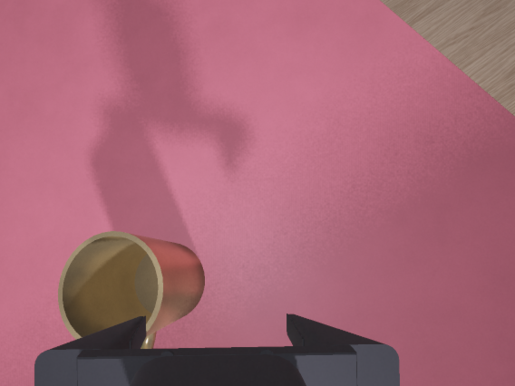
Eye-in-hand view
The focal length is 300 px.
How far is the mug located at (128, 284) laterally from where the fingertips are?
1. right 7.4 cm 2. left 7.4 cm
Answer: 2.
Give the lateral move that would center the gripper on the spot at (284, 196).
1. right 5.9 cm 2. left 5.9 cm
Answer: 1.
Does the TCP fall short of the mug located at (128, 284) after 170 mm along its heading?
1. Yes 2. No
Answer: 2.
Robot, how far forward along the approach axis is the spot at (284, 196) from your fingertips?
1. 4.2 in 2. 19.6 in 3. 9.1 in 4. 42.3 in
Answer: 1.
